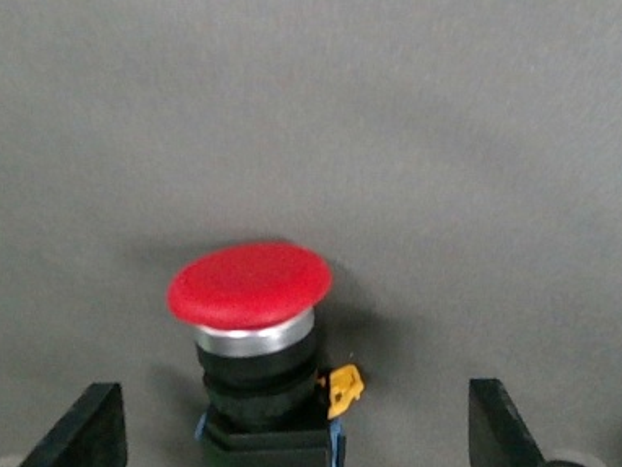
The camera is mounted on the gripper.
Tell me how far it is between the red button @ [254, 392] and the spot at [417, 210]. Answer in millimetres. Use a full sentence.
The red button @ [254, 392] and the spot at [417, 210] sit about 58 millimetres from each other.

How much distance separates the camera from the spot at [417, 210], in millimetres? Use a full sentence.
Judging by eye, the spot at [417, 210] is 156 millimetres from the camera.

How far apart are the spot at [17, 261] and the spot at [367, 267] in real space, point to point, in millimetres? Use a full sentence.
The spot at [367, 267] lies at a distance from the spot at [17, 261] of about 91 millimetres.

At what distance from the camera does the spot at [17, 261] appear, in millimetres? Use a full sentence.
The spot at [17, 261] is at a depth of 169 millimetres.

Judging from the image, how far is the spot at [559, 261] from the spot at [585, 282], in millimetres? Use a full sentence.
The straight-line distance between the spot at [559, 261] and the spot at [585, 282] is 9 millimetres.

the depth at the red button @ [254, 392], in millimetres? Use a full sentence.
The red button @ [254, 392] appears at a camera distance of 143 millimetres.

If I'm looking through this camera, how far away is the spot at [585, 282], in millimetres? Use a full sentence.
Along the camera's viewing axis, the spot at [585, 282] is 158 millimetres out.

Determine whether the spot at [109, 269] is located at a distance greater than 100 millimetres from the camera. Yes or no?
yes

